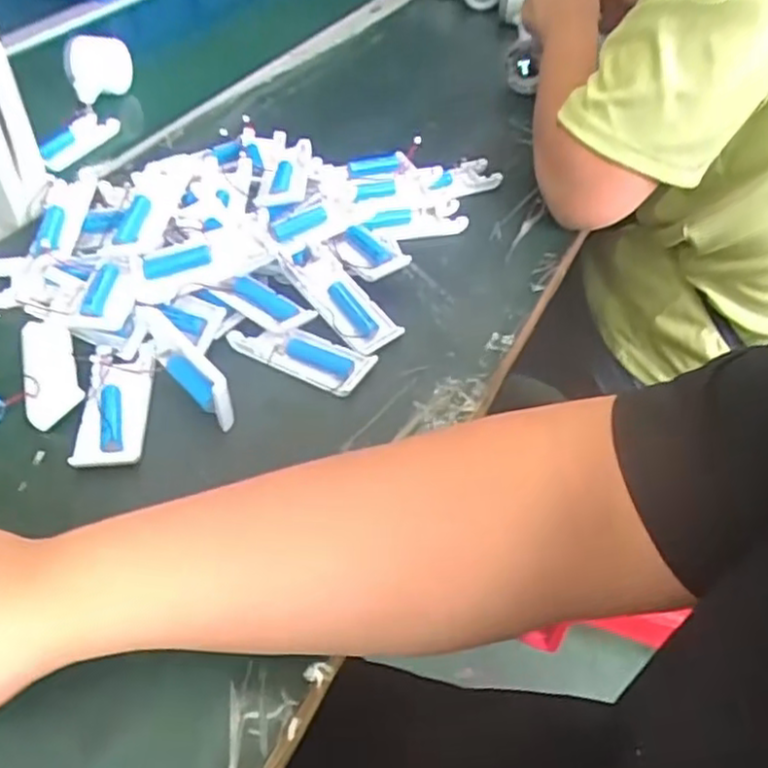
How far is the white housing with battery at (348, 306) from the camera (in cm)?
53.7
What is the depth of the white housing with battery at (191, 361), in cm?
48.6
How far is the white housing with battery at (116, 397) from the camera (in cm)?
46.9
